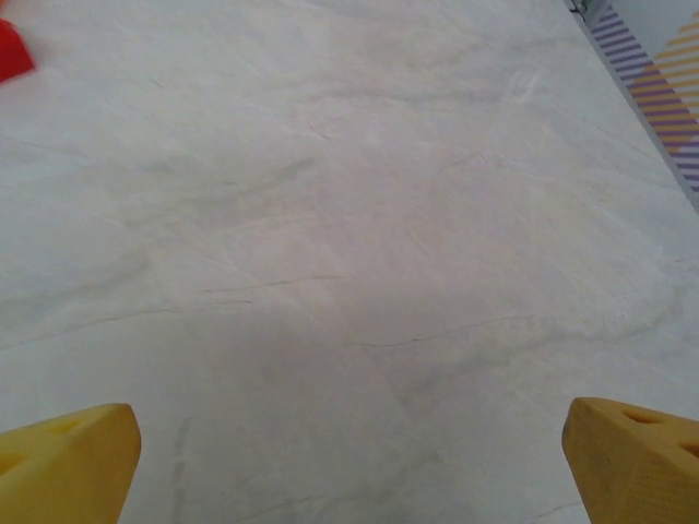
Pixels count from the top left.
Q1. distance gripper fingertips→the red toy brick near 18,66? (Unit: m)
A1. Measured at the fingertips, my distance to the red toy brick near 18,66 is 0.244 m.

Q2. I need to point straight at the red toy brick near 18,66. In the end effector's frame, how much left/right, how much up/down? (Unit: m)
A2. The alignment correction needed for the red toy brick near 18,66 in the gripper's own frame is 0.166 m left and 0.067 m up.

